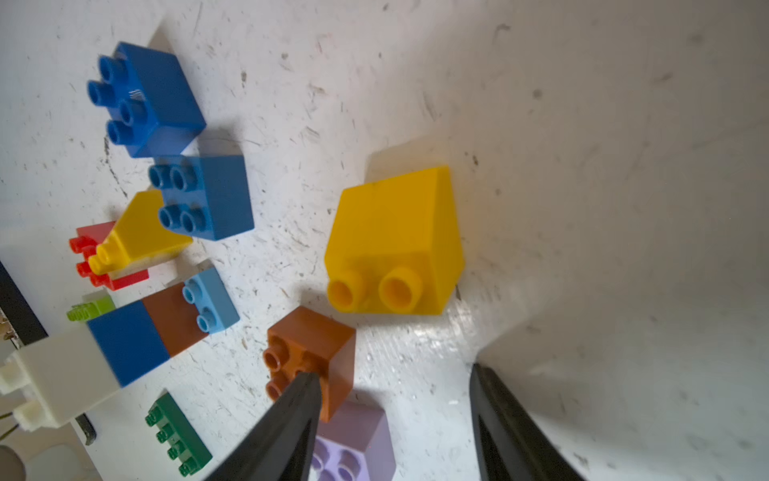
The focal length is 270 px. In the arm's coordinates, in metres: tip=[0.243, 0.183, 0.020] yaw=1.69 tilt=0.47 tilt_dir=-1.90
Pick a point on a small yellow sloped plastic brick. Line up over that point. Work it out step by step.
Small yellow sloped plastic brick: at (393, 251)
Where the gripper would land: (409, 357)
Offset right in the picture ~ 0.005 m, ignoring height (the point only appears left of the landing spot because of the viewpoint)
Offset up in the picture ~ 0.052 m
Picture right, in the arm's axes = (cos(yaw), sin(yaw)) = (cos(1.69), sin(1.69)) = (-0.119, 0.993)
Picture up, in the arm's axes = (-sin(yaw), cos(yaw)) = (-0.993, -0.119)
Move = offset right * picture right + offset up * picture up = 0.005 * (-0.119, 0.993) + 0.052 * (-0.993, -0.119) = (-0.052, -0.001) m
Goal = tip + move = (0.243, 0.183) + (-0.052, -0.001) = (0.191, 0.182) m
Length of the move = sqrt((-0.052)**2 + (-0.001)**2) = 0.052 m
Lined up to begin with (within 0.02 m)? 0.052 >= 0.02, so no
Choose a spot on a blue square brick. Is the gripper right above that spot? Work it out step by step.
Blue square brick: at (142, 91)
Where the gripper would land: (409, 357)
Offset right in the picture ~ -0.107 m
Offset up in the picture ~ 0.096 m
Picture right, in the arm's axes = (cos(yaw), sin(yaw)) = (cos(1.69), sin(1.69)) = (-0.119, 0.993)
Picture up, in the arm's axes = (-sin(yaw), cos(yaw)) = (-0.993, -0.119)
Move = offset right * picture right + offset up * picture up = -0.107 * (-0.119, 0.993) + 0.096 * (-0.993, -0.119) = (-0.083, -0.118) m
Goal = tip + move = (0.243, 0.183) + (-0.083, -0.118) = (0.160, 0.065) m
Length of the move = sqrt((-0.083)**2 + (-0.118)**2) = 0.144 m
Lined up (within 0.02 m)? 0.144 >= 0.02, so no
